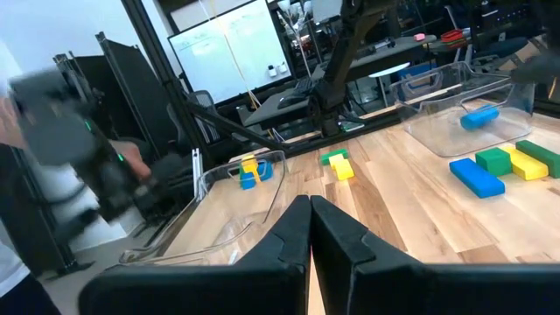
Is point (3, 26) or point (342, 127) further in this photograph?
point (3, 26)

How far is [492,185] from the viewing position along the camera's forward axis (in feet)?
1.174

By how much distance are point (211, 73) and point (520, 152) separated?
9.287 ft

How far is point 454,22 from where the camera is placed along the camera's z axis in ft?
9.898

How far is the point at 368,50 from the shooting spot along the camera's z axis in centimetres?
114.0

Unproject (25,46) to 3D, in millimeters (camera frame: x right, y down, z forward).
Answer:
(-1861, -794, 2019)

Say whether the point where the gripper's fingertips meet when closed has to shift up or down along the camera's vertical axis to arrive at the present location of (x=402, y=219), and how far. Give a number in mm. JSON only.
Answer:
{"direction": "down", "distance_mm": 63}

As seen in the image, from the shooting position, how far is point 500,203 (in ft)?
1.124

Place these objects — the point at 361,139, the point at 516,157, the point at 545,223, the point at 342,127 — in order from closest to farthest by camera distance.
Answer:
1. the point at 545,223
2. the point at 516,157
3. the point at 361,139
4. the point at 342,127

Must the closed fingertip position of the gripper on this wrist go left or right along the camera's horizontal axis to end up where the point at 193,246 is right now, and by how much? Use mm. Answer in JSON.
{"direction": "left", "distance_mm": 177}

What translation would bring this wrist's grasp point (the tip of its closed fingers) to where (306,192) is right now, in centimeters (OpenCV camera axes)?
(2.9, 4.9, 44.2)

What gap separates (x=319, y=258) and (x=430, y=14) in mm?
3900

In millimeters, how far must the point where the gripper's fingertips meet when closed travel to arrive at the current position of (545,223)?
323

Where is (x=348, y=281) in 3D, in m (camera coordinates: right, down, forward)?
(0.014, 0.027, 0.062)

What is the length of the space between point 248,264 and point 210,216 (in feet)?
1.915

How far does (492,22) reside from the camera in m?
2.235

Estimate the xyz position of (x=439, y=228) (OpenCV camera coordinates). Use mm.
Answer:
(184, 85, 340)

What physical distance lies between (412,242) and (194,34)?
9.658ft

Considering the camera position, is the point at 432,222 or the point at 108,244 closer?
the point at 432,222

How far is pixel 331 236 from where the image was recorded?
74 mm

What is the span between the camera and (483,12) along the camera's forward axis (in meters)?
2.207

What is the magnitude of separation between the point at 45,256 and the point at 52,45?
1602 mm

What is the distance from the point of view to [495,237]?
300 millimetres

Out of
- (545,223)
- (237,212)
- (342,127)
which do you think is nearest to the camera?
(545,223)

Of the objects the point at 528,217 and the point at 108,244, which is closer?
the point at 528,217

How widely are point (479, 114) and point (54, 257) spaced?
278.7cm

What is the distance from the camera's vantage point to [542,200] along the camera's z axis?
324 millimetres
